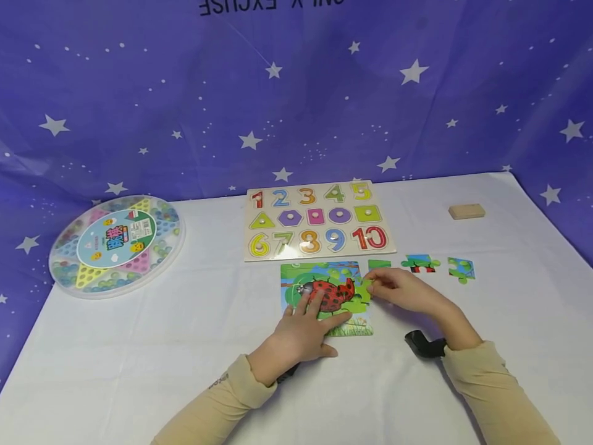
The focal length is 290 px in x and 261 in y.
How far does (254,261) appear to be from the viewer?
0.566m

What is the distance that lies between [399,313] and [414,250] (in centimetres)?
14.5

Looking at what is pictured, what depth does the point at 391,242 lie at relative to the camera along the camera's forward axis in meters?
0.588

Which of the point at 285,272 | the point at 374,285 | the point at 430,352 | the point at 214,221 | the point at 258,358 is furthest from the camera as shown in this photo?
the point at 214,221

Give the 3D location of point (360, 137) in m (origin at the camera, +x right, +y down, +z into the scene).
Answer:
(0.132, -0.197, 0.615)

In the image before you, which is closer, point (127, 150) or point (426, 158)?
point (127, 150)

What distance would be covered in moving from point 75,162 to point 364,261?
61.0 centimetres

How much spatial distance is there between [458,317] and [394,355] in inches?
4.68

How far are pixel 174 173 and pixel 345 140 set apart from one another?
1.269 feet

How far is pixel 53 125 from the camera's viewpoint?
453 mm

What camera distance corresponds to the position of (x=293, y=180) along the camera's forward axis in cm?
69.3

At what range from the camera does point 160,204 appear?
0.658 m

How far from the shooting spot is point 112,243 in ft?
1.897

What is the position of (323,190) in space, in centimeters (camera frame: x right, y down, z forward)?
(6.1, -8.3, 68.6)

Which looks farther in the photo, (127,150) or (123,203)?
(123,203)

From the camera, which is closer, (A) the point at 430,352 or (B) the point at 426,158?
(A) the point at 430,352

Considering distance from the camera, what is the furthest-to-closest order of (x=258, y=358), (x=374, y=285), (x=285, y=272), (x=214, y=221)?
(x=214, y=221) → (x=285, y=272) → (x=374, y=285) → (x=258, y=358)

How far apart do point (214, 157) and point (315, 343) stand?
0.446m

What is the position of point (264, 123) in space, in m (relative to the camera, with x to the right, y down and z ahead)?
(-0.061, -0.208, 0.542)

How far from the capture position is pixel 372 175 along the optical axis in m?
0.697

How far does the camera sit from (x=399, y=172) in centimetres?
70.3

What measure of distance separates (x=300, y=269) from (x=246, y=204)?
0.219 meters

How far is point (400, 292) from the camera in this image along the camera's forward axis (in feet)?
1.455
